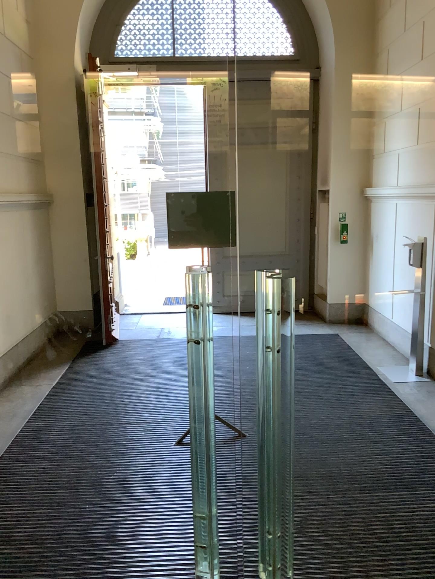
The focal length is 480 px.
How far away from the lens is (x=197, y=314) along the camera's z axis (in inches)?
62.6

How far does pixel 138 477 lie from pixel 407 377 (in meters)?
2.72

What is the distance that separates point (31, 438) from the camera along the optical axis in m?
3.57

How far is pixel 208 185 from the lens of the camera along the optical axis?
166cm

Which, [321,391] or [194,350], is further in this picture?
[321,391]

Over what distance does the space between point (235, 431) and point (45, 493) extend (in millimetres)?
1353

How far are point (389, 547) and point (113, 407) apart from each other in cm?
243

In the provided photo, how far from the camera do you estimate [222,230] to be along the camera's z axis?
11.4ft

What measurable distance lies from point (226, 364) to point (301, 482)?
208 cm

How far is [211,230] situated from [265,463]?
1643 millimetres

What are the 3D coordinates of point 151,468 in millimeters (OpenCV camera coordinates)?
(-427, 1221, 3172)

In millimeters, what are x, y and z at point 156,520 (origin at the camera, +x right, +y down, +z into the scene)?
(-334, 1319, 2674)

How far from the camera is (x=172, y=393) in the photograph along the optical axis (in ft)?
14.5

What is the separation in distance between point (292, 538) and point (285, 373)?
1560mm

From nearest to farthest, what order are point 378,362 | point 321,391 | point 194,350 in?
point 194,350
point 321,391
point 378,362

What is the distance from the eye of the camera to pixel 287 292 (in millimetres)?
1447

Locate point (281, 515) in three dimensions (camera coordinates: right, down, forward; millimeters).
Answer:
(356, 1289, 2664)

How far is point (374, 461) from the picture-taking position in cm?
320

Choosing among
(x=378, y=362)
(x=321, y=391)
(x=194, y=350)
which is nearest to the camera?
(x=194, y=350)

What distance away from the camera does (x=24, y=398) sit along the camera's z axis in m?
4.25

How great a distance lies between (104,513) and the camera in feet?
8.99

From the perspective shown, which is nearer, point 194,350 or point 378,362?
point 194,350
